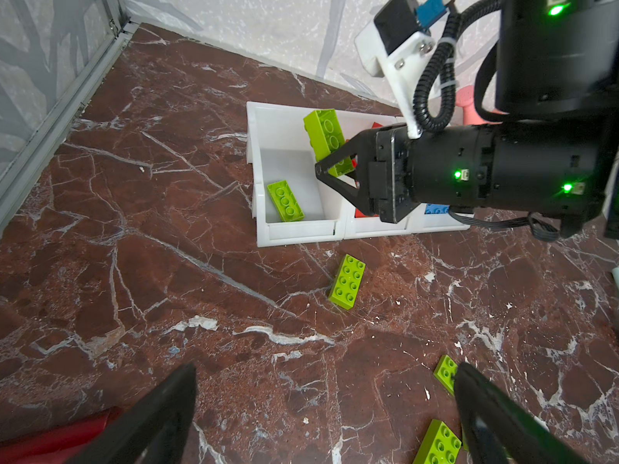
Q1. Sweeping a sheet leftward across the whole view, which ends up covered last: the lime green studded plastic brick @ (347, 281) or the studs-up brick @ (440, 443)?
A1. the lime green studded plastic brick

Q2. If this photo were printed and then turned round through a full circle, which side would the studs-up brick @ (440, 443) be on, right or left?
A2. right

